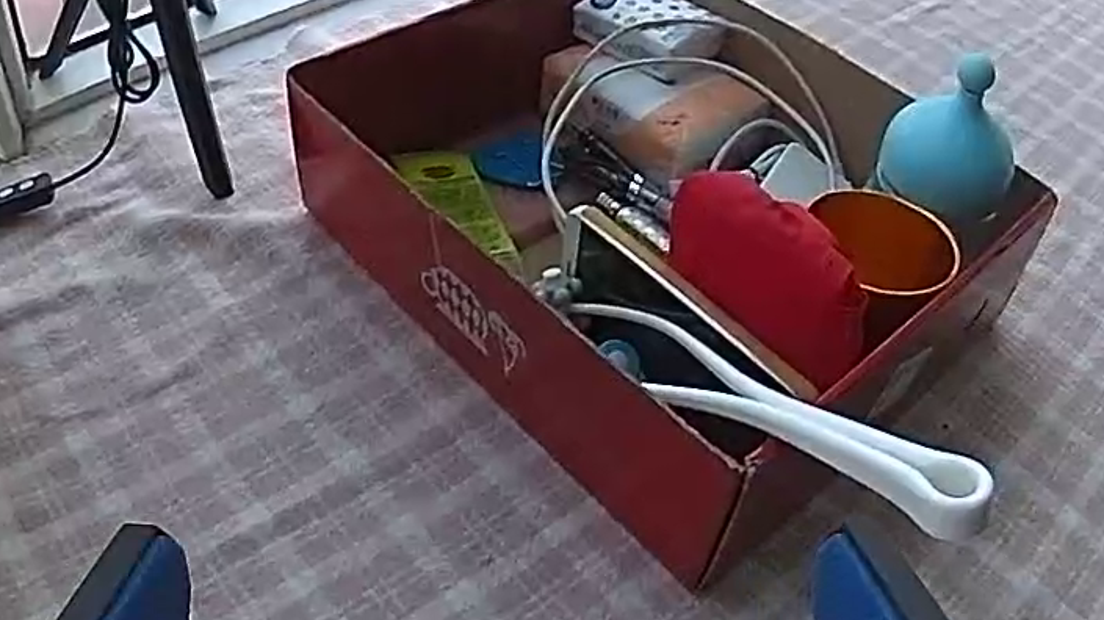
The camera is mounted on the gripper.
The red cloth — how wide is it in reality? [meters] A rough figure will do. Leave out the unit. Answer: 0.05
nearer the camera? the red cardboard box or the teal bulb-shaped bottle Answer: teal bulb-shaped bottle
